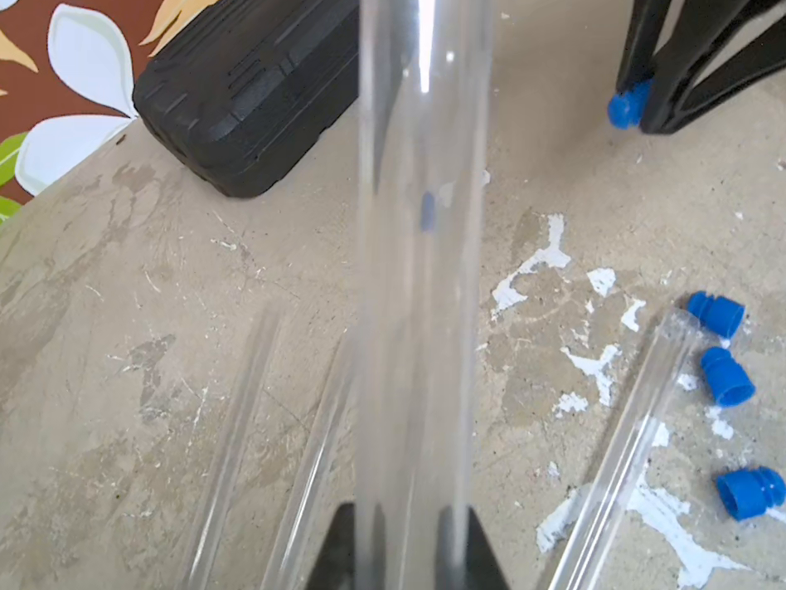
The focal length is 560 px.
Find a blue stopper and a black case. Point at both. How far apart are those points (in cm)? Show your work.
Blue stopper: at (751, 490), depth ≈ 20.8 cm
Black case: at (249, 82), depth ≈ 37.2 cm
Gap in the image plane ≈ 29.5 cm
Depth gap = 37.2 - 20.8 = 16.4 cm
Straight-line distance = sqrt(gap in the image plane^2 + depth gap^2) = sqrt(29.5^2 + 16.4^2) = 33.8 cm
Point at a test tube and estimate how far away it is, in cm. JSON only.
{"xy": [674, 338], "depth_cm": 26.0}
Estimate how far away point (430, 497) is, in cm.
6.6
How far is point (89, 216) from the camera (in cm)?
46.1
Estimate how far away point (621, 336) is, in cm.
26.9
